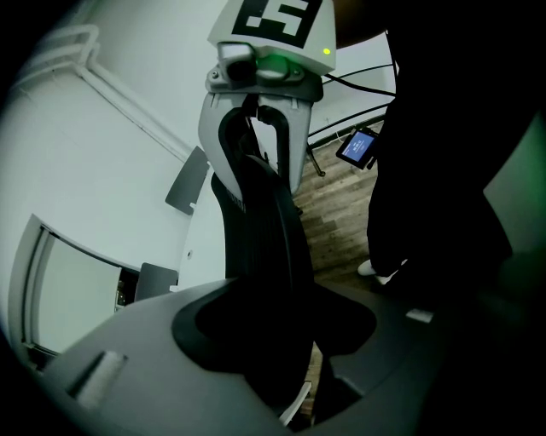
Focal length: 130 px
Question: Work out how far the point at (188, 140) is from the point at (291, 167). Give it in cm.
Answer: 170.2 cm or so.

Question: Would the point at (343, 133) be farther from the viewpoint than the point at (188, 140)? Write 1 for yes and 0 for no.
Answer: 1

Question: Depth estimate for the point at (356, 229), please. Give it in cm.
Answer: Somewhere near 101.7 cm.

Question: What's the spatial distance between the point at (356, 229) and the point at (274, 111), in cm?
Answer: Looks like 119.6 cm.

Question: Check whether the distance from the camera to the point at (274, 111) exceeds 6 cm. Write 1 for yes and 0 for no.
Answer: 1

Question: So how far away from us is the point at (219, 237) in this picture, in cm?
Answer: 66.2 cm, roughly.

